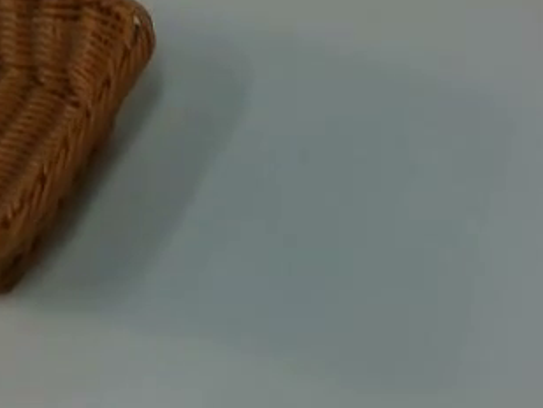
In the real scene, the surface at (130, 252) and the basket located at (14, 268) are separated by 6.1 centimetres, point to point.
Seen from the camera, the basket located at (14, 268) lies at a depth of 52.6 centimetres.
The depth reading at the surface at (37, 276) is 54.2 centimetres.
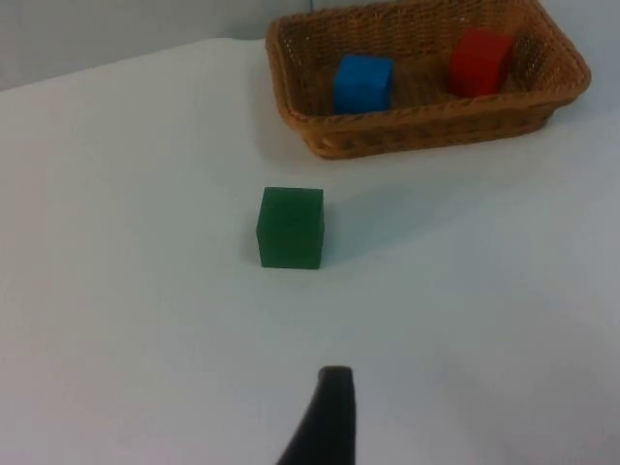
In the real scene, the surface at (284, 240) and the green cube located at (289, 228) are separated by 1.3 centimetres, point to point.
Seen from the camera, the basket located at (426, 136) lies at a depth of 57.1 centimetres.
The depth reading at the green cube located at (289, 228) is 46.6 centimetres.
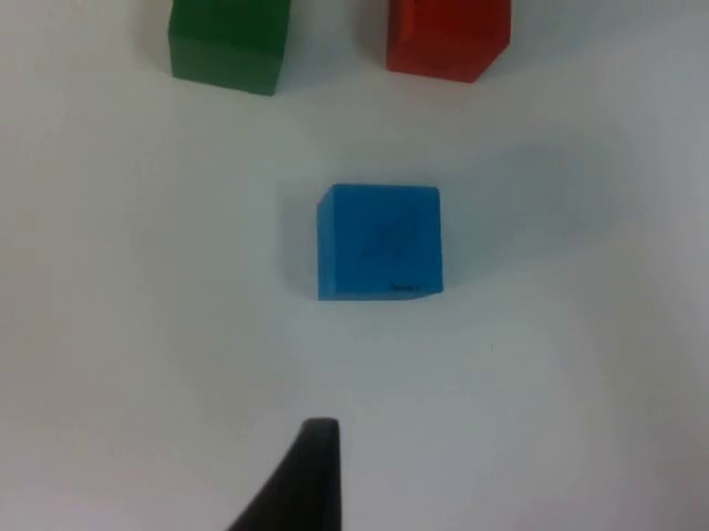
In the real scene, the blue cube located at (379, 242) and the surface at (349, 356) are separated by 7.0 centimetres, point to point.
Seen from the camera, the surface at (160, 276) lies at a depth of 32.7 centimetres.
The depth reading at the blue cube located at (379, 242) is 30.1 centimetres.
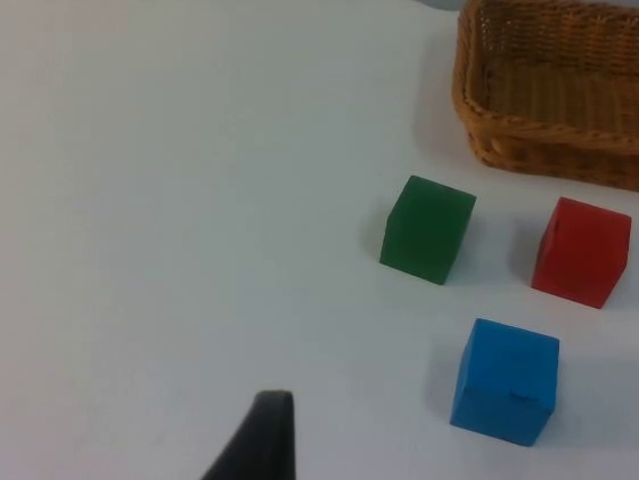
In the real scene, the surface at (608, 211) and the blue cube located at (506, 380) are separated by 16.4 centimetres, point to point.
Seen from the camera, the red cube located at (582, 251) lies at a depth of 46.4 centimetres.
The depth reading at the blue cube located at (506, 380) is 39.6 centimetres.
